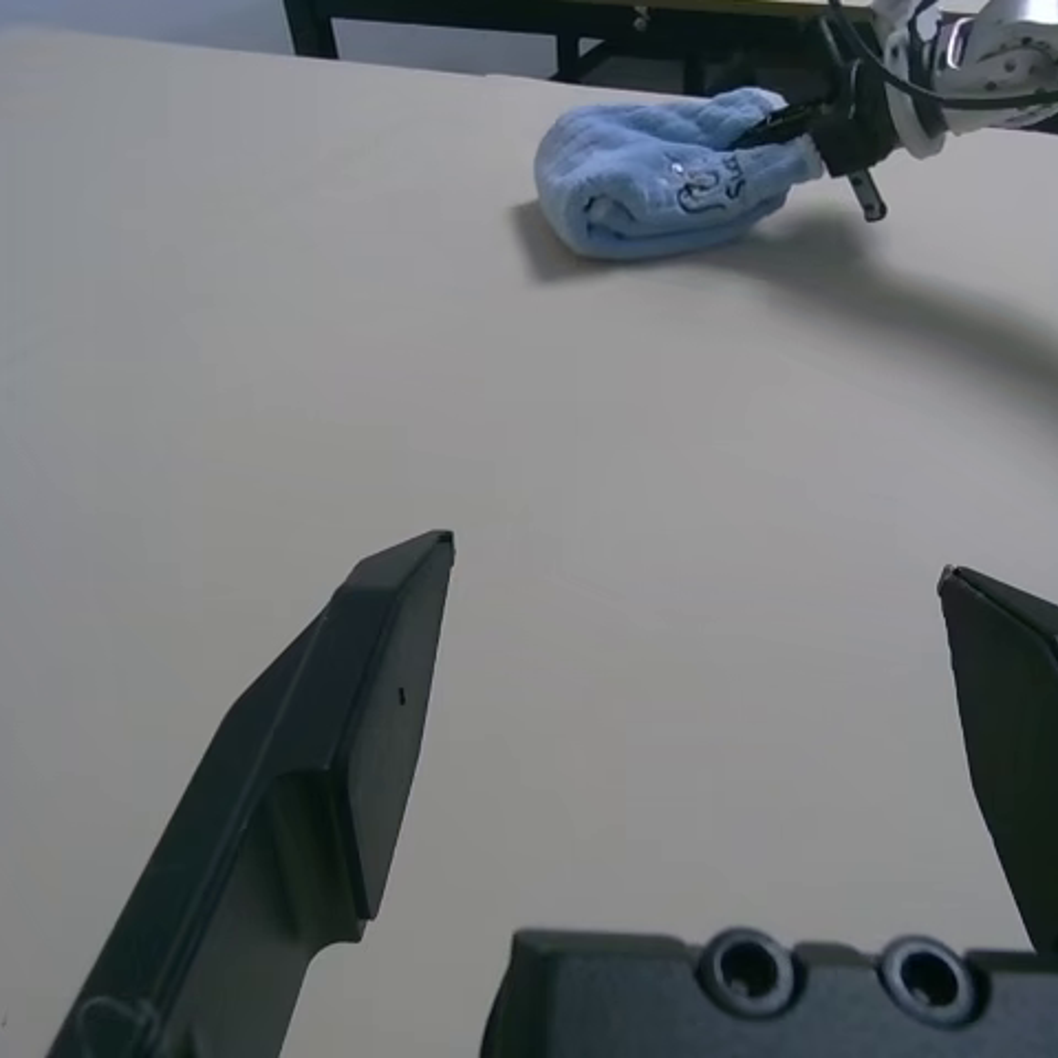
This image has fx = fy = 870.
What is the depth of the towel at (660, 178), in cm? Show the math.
Real size ≈ 16.4 cm
Edges: (538, 192), (820, 160)
Size in the image = sqrt((820 - 538)^2 + (192 - 160)^2) = 284 px
Distance = focal length * real size / size in the image = 870 * 16.4 / 284 = 50.2 cm
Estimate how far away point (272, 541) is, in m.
0.331
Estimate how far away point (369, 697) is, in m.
0.086
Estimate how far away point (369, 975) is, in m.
0.220
